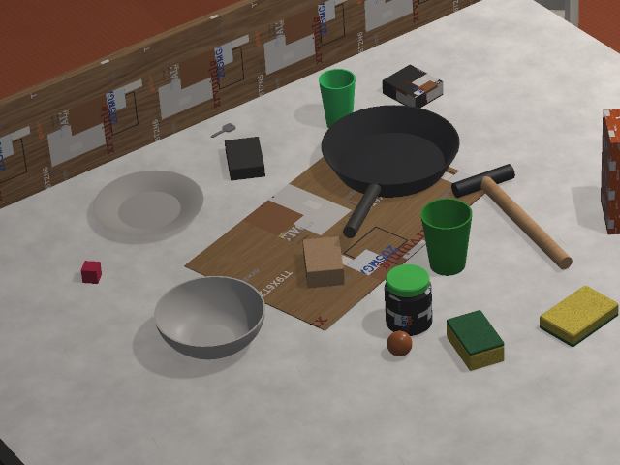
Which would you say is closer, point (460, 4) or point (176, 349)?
point (176, 349)

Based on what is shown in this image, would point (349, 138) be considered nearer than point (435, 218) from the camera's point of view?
No

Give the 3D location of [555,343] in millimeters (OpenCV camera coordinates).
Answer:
(384, 173, 3533)

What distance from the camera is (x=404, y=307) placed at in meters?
3.525

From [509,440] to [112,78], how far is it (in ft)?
3.578

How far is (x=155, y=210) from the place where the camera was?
3.864m

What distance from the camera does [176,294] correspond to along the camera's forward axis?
3.606 meters

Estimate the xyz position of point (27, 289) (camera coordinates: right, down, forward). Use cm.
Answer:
(-46.4, 9.3, 371.7)

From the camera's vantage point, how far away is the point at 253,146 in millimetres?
3965

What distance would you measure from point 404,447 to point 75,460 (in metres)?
0.492

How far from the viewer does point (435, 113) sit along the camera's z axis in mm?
3975

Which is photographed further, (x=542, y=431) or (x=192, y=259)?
(x=192, y=259)

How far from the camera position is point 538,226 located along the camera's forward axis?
373.4 cm

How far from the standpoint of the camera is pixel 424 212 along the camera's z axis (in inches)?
144.14

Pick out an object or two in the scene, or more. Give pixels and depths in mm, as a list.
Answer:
- hammer (511, 209): 3775 mm
- bowl (210, 316): 3621 mm

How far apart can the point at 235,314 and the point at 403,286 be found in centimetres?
28.4

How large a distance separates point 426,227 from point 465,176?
0.956ft

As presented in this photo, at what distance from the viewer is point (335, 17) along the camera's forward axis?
14.010 feet
